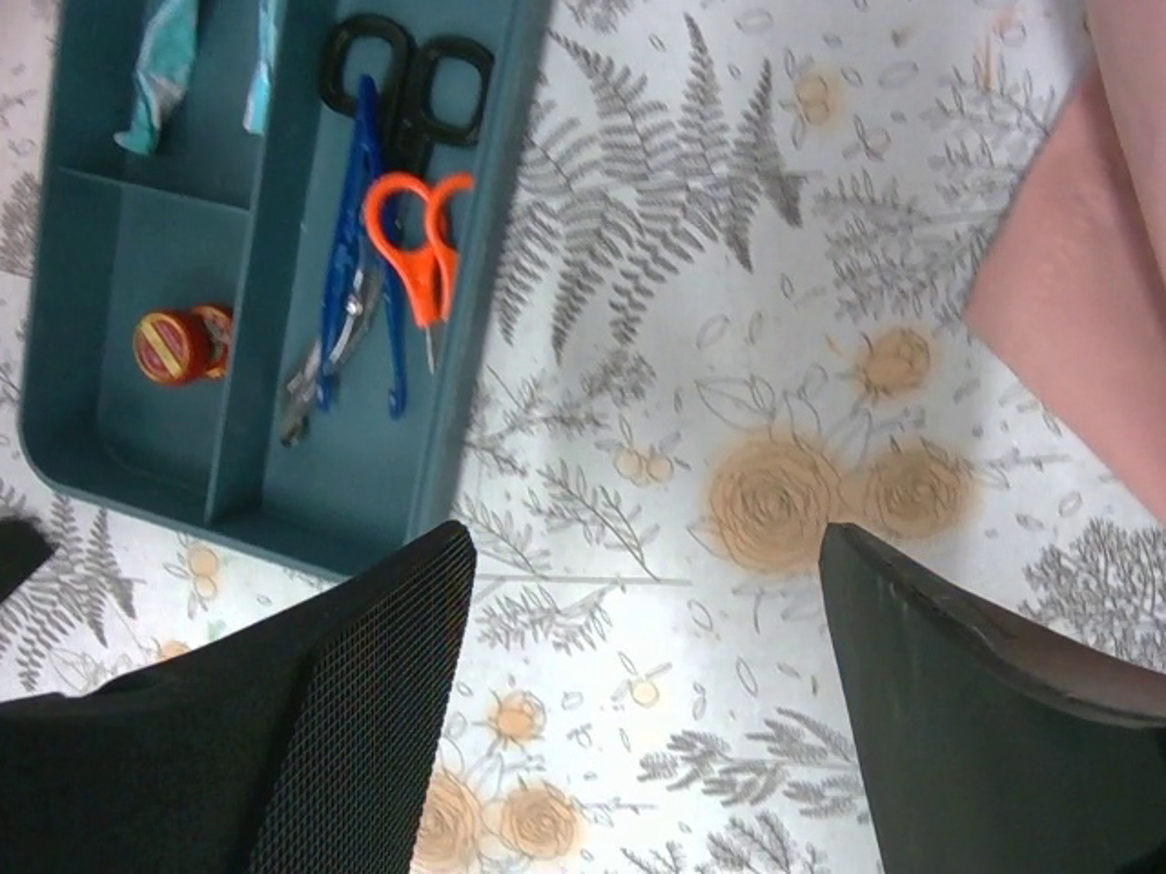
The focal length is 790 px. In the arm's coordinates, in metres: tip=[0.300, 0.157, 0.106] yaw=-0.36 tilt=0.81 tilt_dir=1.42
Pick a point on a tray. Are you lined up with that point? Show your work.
Tray: pixel (190, 226)
Going straight down, the gripper lands at: (720, 474)
Error right in the picture: about -0.188 m
Error up in the picture: about 0.085 m
Picture right, in the arm's axes = (cos(yaw), sin(yaw)) = (cos(-0.36), sin(-0.36)) = (0.936, -0.352)
Picture up, in the arm's axes = (-sin(yaw), cos(yaw)) = (0.352, 0.936)
Move = error right * picture right + error up * picture up = -0.188 * (0.936, -0.352) + 0.085 * (0.352, 0.936) = (-0.146, 0.146) m
Target = tip + move = (0.300, 0.157) + (-0.146, 0.146) = (0.154, 0.303) m
Distance to move = sqrt((-0.146)^2 + 0.146^2) = 0.206 m
Lined up (within 0.02 m)? 0.206 >= 0.02, so no
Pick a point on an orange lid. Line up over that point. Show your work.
Orange lid: pixel (173, 350)
Going straight down, the gripper lands at: (720, 474)
Error right in the picture: about -0.183 m
Error up in the picture: about 0.041 m
Picture right, in the arm's axes = (cos(yaw), sin(yaw)) = (cos(-0.36), sin(-0.36)) = (0.936, -0.352)
Picture up, in the arm's axes = (-sin(yaw), cos(yaw)) = (0.352, 0.936)
Move = error right * picture right + error up * picture up = -0.183 * (0.936, -0.352) + 0.041 * (0.352, 0.936) = (-0.157, 0.103) m
Target = tip + move = (0.300, 0.157) + (-0.157, 0.103) = (0.143, 0.260) m
Distance to move = sqrt((-0.157)^2 + 0.103^2) = 0.188 m
Lined up already (within 0.02 m)? 0.188 >= 0.02, so no
